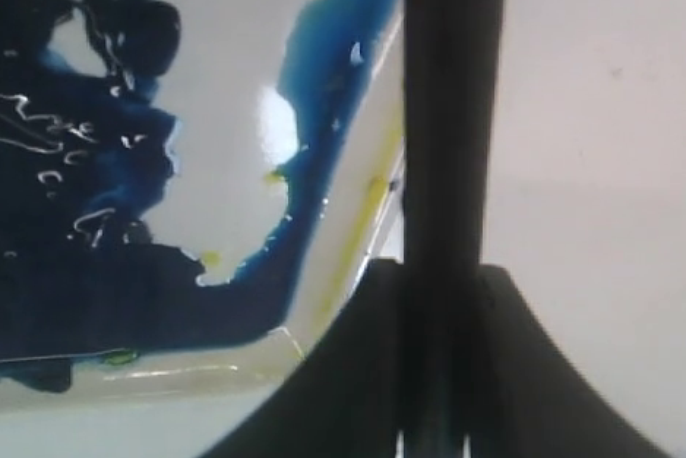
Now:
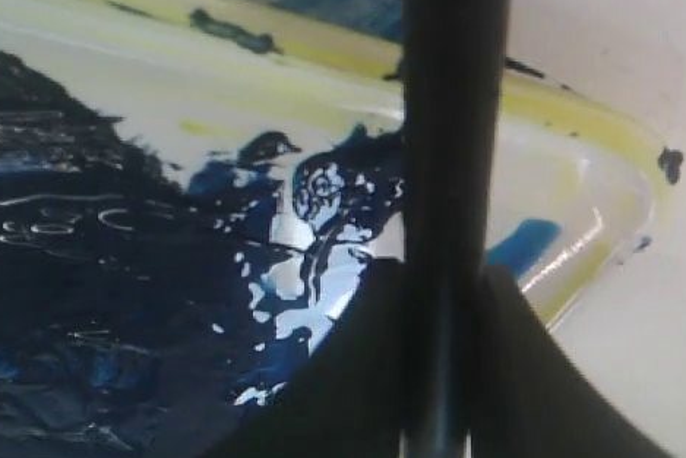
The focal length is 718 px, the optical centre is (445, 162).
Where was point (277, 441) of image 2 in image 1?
on the gripper
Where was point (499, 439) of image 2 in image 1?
on the gripper
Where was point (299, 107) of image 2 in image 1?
out of view
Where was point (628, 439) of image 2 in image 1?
on the gripper
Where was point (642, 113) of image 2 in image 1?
out of view
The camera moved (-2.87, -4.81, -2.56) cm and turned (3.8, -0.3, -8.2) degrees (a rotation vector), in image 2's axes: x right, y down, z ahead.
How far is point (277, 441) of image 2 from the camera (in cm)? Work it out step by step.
In image 1: it moves with the camera, so can't triangulate
Depth by eye ≈ 7.1 cm
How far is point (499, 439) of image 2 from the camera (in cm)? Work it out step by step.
In image 1: it moves with the camera, so can't triangulate
Depth by eye ≈ 8.6 cm
